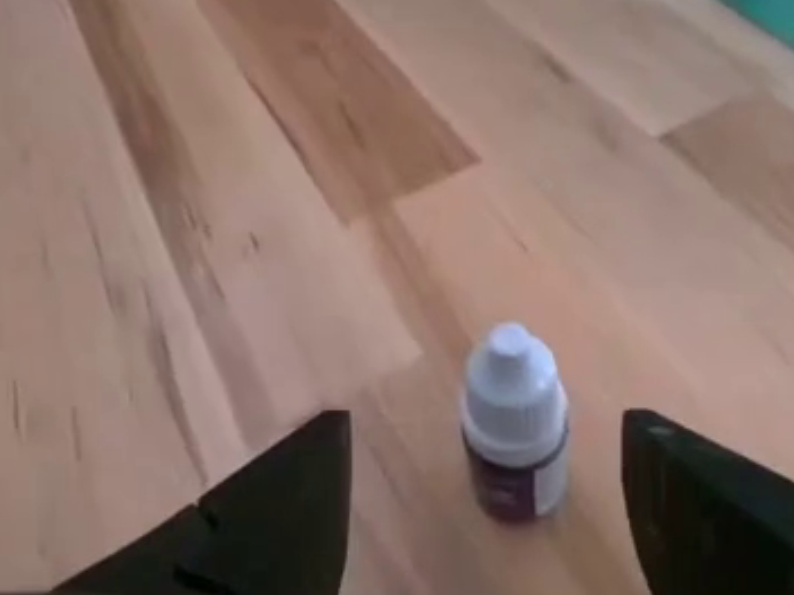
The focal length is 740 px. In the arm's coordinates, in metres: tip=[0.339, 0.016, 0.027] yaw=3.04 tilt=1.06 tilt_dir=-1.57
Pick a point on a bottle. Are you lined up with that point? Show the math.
Bottle: at (515, 400)
Spot straight below the gripper: (504, 486)
Offset right in the picture ~ 0.003 m
Offset up in the picture ~ 0.006 m
Picture right, in the arm's axes = (cos(yaw), sin(yaw)) = (cos(3.04), sin(3.04)) = (-0.995, 0.101)
Picture up, in the arm's axes = (-sin(yaw), cos(yaw)) = (-0.101, -0.995)
Move = offset right * picture right + offset up * picture up = 0.003 * (-0.995, 0.101) + 0.006 * (-0.101, -0.995) = (-0.004, -0.006) m
Target = tip + move = (0.339, 0.016) + (-0.004, -0.006) = (0.335, 0.010) m
Distance to move = sqrt((-0.004)**2 + (-0.006)**2) = 0.007 m
Lined up (within 0.02 m)? 0.007 < 0.02, so yes
